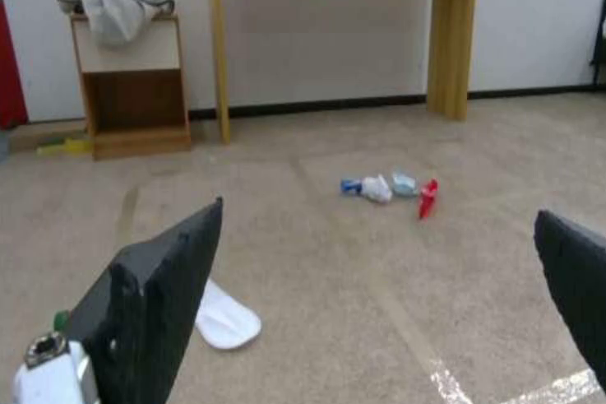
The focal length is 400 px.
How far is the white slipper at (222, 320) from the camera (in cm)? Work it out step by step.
Actual span: about 9.8 cm
Opposite edges: (207, 341), (236, 302)
Span in the image = sqrt((236 - 207)^2 + (341 - 302)^2) = 49 px
Distance from the camera = focal length * actual span / span in the image = 400 * 9.8 / 49 = 80.0 cm
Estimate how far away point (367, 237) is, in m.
1.160
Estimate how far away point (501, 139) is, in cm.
204.0
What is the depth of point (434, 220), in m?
1.260
